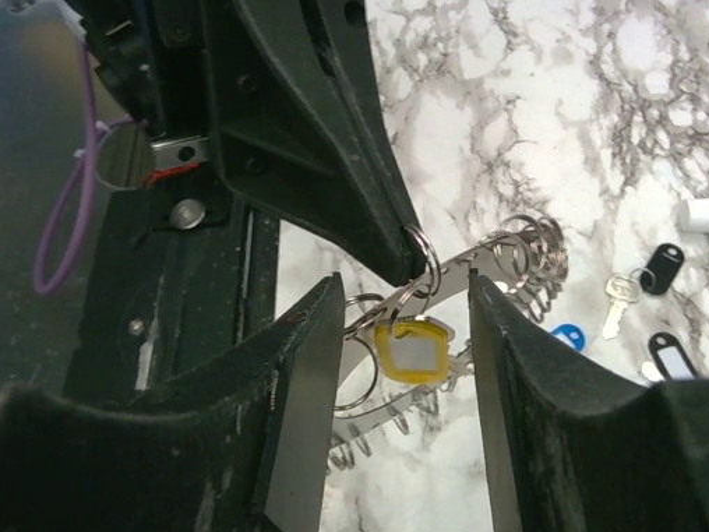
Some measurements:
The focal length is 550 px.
Question: If each half of the frame held a separate inventory, which half's inventory, right or left, would contain the black tag near (x=665, y=264)?
Answer: Right.

Question: To push the black tag near (x=665, y=264) off the nearer of the photo's left and right edges, which side of it do I poke, right or left?
Answer: Left.

Question: Someone ordered these by distance from the lens, farthest first: the yellow-tagged key near (x=413, y=355), then the black tag near (x=665, y=264). Is that correct or wrong?
Answer: Wrong.

